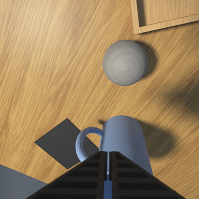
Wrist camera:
Range to the ball at (125,62) in millimeters? A rough figure will do. Just the number.
Answer: 167
Depth reading at the tile at (65,144) in millimeters? A rough figure will do. Just the number.
Answer: 297
What's the camera's distance to the mug at (120,140) in millimeters? A rough figure will do. Just the number.
Answer: 204
